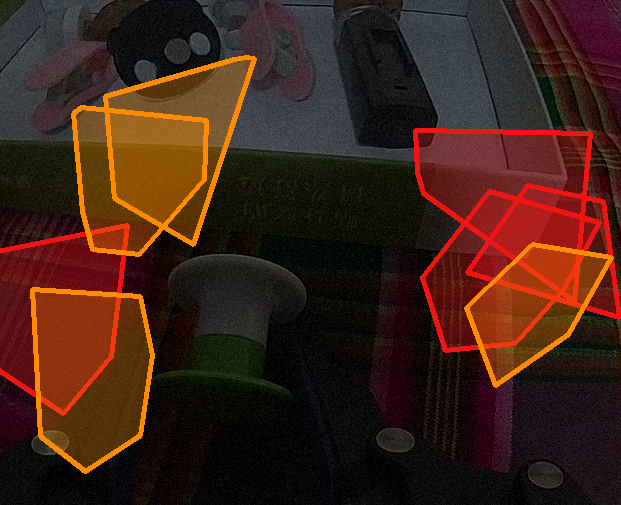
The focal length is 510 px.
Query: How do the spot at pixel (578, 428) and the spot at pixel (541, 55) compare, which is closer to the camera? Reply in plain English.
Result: The spot at pixel (578, 428) is closest.
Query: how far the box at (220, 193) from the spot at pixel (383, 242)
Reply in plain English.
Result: Close to 5.0 cm.
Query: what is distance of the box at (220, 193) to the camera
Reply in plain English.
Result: Looks like 13.9 cm.
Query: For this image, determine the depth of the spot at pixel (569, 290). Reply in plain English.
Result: Around 14.1 cm.
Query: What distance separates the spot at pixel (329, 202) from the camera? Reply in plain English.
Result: Depth: 13.6 cm.
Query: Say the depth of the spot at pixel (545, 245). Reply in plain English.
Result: It's roughly 15.0 cm from the lens.
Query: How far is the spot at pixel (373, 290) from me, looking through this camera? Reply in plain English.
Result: It's about 14.2 cm away.
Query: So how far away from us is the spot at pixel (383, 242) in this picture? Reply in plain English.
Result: Looks like 14.9 cm.
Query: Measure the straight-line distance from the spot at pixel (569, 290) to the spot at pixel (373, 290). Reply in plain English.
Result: 6.1 cm or so.
